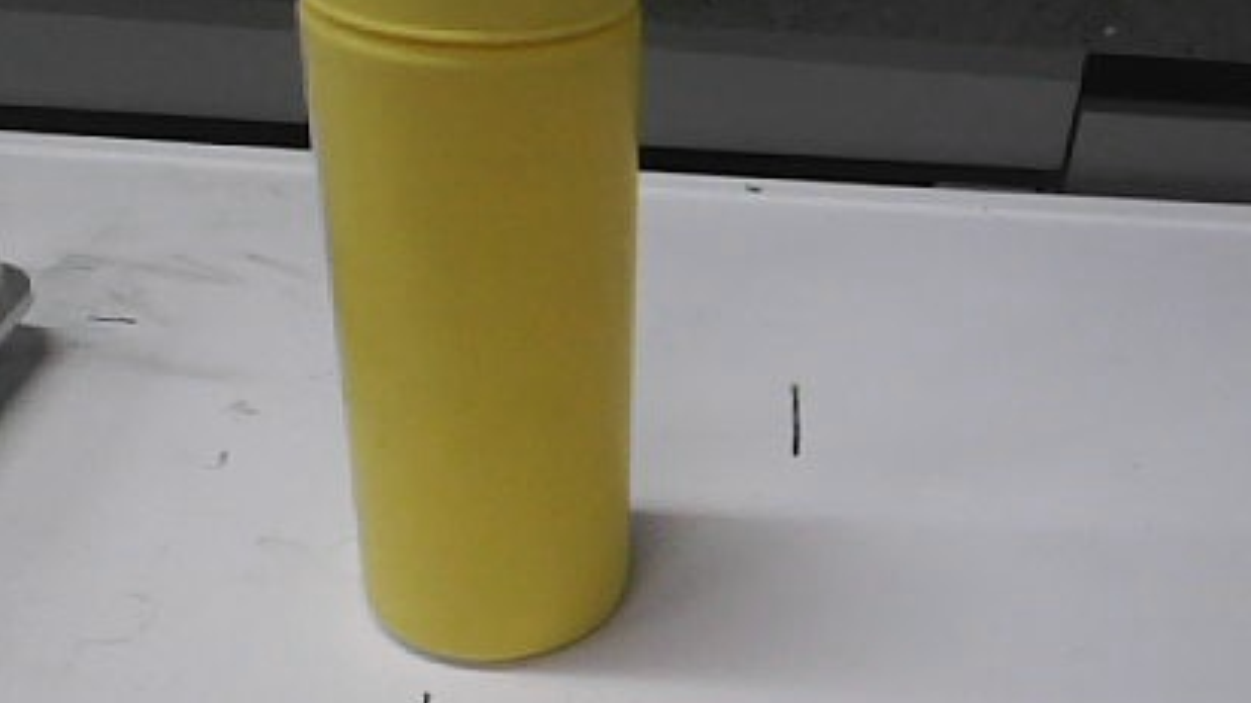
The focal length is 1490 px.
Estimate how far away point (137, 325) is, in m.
0.450
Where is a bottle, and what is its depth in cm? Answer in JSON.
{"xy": [467, 13], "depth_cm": 25.0}
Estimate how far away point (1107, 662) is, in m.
0.352
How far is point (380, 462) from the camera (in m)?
0.310
